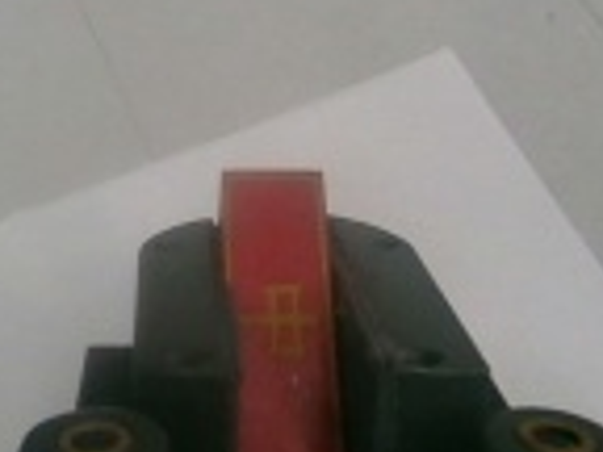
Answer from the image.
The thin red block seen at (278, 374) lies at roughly 0.088 meters from the camera.
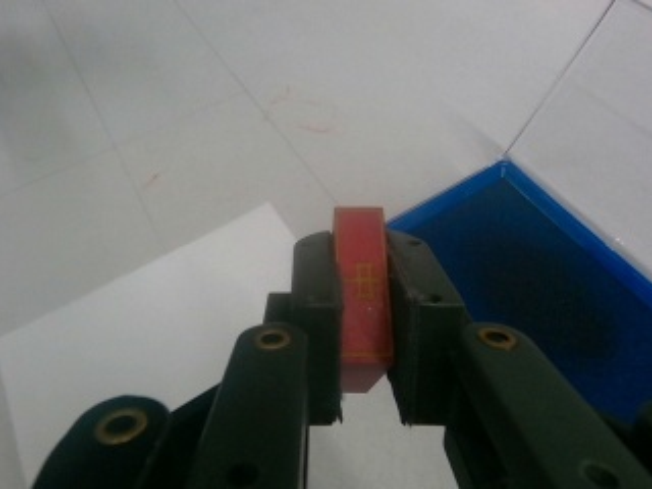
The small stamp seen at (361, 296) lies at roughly 0.090 meters from the camera.
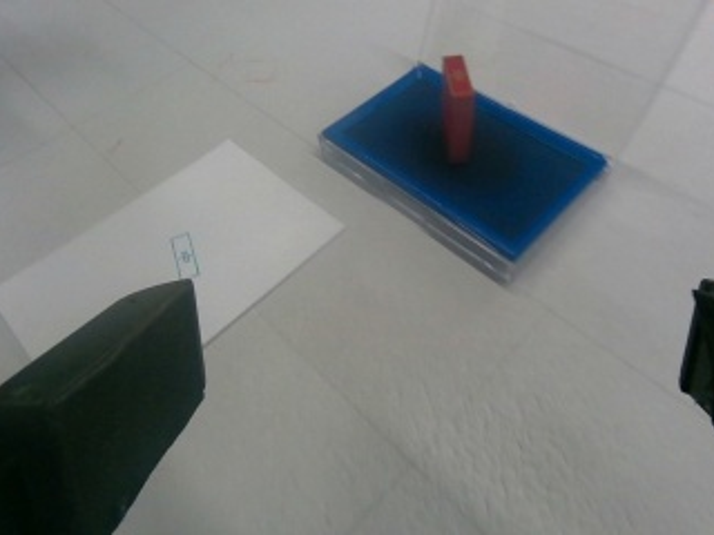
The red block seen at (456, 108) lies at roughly 0.222 meters from the camera.
